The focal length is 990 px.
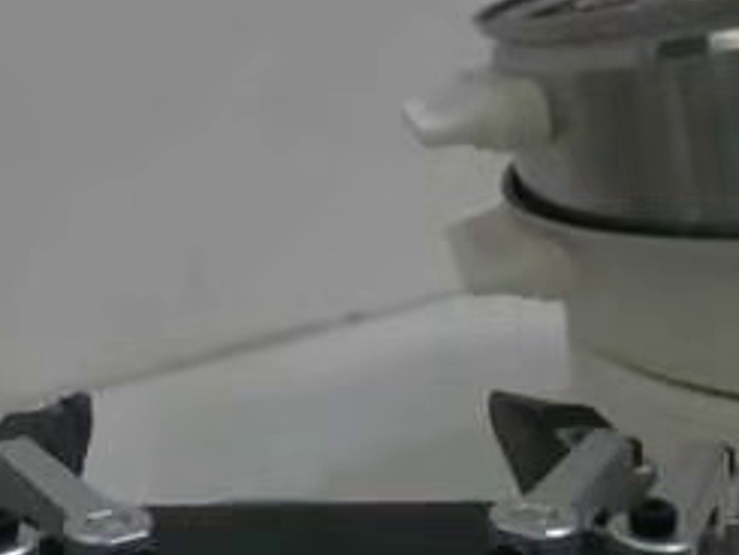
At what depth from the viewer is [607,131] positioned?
1.089ft

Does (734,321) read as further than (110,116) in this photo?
No

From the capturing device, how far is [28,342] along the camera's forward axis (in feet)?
2.395

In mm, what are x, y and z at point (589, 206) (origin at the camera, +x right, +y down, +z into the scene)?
(75, -25, 356)

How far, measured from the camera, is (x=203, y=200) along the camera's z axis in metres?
0.717

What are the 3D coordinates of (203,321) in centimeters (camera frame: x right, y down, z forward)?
(-12.6, 3.2, 74.2)

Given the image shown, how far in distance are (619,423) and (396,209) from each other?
0.371 metres

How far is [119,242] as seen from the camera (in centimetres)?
71.8

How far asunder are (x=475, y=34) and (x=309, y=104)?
0.128 metres

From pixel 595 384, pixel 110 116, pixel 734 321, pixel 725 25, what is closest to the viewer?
pixel 725 25

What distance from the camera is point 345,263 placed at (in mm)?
743

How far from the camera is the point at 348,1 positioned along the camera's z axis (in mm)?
690

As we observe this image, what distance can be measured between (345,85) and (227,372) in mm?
220

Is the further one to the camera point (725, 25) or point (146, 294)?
point (146, 294)

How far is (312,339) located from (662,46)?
0.466 meters

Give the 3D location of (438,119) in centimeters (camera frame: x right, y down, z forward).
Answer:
(2.4, -5.8, 36.3)

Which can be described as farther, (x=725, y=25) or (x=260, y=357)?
(x=260, y=357)

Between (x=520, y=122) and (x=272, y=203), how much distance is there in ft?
1.278

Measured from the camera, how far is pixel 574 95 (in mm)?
338

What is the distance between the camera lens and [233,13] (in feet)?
2.240

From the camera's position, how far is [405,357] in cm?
66.8

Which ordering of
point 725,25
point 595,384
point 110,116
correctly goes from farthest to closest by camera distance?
point 110,116
point 595,384
point 725,25

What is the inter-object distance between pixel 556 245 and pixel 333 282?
38.7 centimetres
